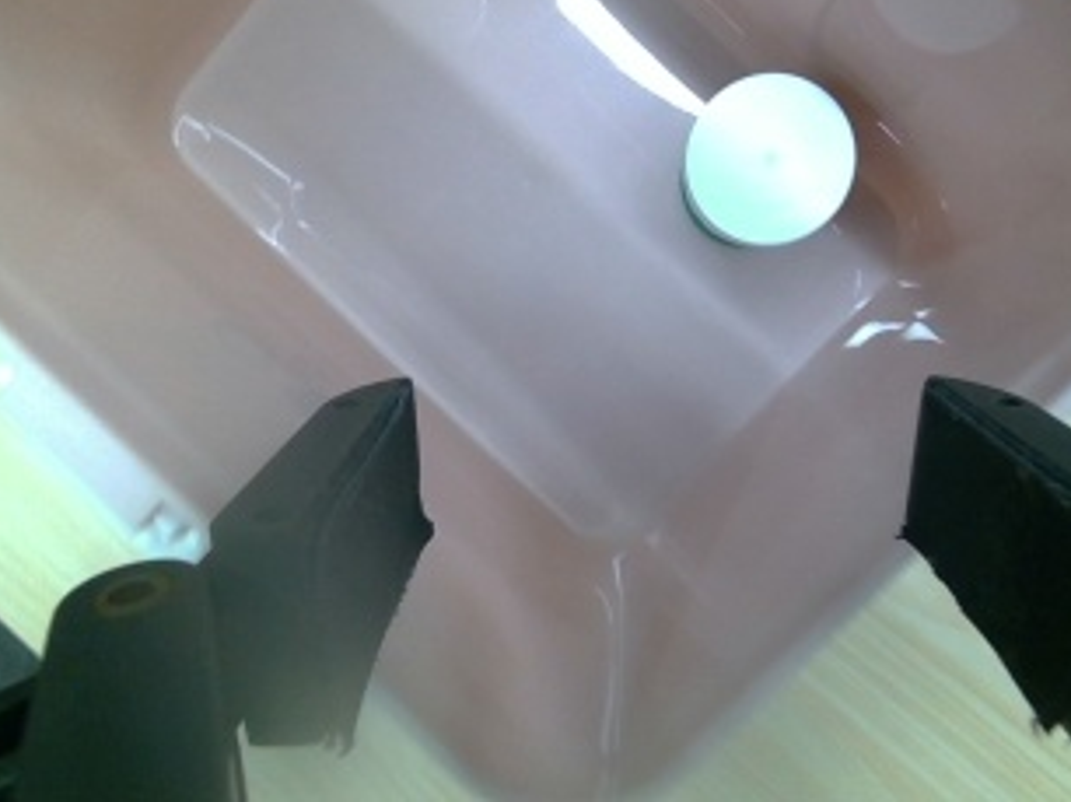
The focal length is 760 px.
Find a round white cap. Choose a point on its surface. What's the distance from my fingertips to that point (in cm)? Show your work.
Where the fingertips would meet: pixel (656, 439), depth ~ 11.2 cm
Round white cap: pixel (768, 159), depth ~ 18.2 cm
Forward = object depth - fingertip depth = 18.2 - 11.2 = 7.0 cm
Right of the fingertips ~ 3.2 cm
Down from the fingertips ~ -6.2 cm
Straight-line distance = sqrt(forward**2 + right**2 + down**2) = sqrt(7.0**2 + 3.2**2 + (-6.2)**2) = 9.9 cm
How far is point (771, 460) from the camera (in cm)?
22.3
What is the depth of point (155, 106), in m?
0.236
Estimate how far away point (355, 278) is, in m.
0.246
